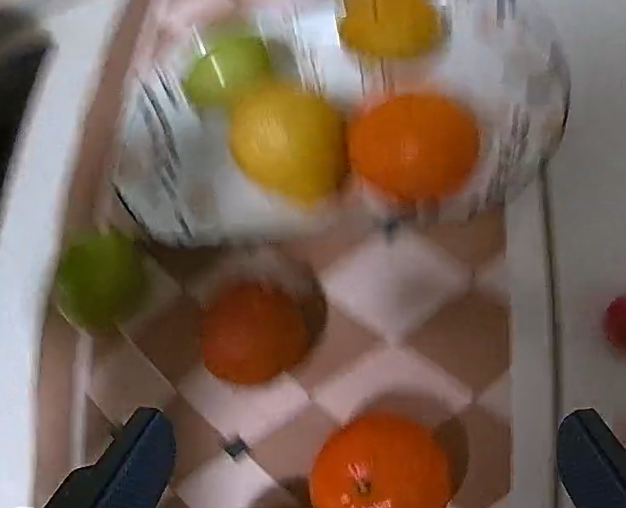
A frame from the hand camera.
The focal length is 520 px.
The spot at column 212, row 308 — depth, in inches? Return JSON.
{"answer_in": 9.7}
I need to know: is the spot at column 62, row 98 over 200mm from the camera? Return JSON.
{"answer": true}
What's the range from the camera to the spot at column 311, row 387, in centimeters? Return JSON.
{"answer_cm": 26.8}
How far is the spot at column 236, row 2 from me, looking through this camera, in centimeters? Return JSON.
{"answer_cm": 37.8}
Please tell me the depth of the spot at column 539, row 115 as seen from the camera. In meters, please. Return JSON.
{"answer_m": 0.249}
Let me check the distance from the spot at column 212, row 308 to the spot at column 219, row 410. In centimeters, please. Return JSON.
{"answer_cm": 7.0}
